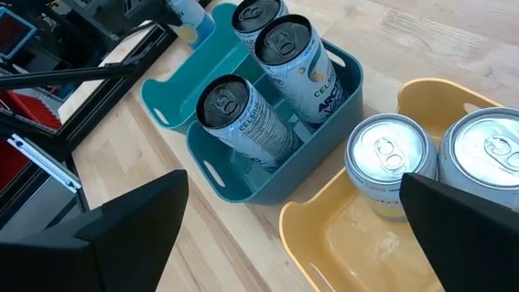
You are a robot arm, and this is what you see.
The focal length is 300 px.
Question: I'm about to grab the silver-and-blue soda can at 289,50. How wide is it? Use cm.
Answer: 5.2

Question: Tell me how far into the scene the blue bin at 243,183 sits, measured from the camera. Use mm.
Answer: 390

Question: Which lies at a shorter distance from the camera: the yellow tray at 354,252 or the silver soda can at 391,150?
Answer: silver soda can

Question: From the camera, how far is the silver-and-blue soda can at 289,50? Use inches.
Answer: 9.8

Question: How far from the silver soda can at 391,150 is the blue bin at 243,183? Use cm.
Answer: 22.4

